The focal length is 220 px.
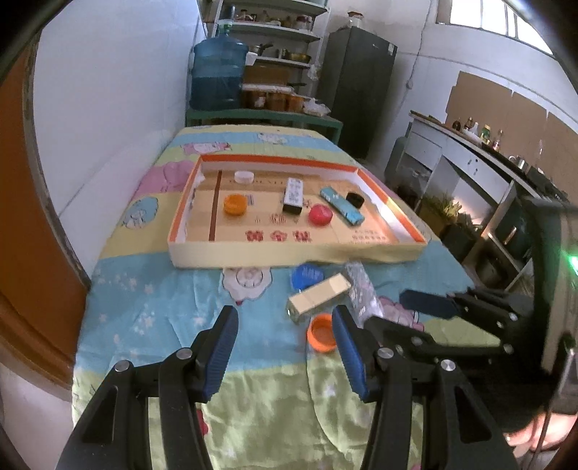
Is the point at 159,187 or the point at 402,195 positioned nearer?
the point at 159,187

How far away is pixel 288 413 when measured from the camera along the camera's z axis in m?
0.123

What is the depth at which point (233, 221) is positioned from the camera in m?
0.257

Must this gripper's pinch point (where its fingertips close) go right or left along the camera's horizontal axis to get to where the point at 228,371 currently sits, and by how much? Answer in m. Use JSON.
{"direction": "left", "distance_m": 0.041}

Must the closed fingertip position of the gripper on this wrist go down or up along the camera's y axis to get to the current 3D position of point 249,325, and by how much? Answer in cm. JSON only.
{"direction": "down", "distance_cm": 2.5}

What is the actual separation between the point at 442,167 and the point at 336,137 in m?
0.739

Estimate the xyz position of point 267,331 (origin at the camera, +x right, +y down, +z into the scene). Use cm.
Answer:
(-1.4, 6.4, 16.9)

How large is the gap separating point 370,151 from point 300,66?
125.1 centimetres

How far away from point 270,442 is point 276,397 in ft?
0.115

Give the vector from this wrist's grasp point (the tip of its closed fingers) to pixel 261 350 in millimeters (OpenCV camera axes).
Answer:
(-19, 40, 25)

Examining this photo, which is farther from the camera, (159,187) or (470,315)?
(159,187)

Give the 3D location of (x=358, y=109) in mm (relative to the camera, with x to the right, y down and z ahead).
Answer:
(724, -1414, 1801)

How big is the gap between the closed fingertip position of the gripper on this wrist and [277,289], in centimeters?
7.1

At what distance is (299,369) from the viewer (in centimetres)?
14.9

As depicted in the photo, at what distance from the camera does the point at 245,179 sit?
1.068 feet

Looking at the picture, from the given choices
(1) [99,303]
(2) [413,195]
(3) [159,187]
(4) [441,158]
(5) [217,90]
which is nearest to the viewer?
(1) [99,303]

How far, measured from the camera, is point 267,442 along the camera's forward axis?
0.105m

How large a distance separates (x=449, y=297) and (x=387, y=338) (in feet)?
0.225

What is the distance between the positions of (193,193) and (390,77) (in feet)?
7.967

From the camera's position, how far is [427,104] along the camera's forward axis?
141.1 cm

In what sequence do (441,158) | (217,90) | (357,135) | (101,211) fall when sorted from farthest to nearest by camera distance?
1. (357,135)
2. (441,158)
3. (217,90)
4. (101,211)

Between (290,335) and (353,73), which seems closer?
(290,335)

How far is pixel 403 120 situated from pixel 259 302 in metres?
2.406

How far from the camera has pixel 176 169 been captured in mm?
350

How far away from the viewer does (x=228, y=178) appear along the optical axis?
0.339 m

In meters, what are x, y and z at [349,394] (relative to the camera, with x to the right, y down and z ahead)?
(0.048, 0.108, 0.138)

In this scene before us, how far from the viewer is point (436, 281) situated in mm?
247
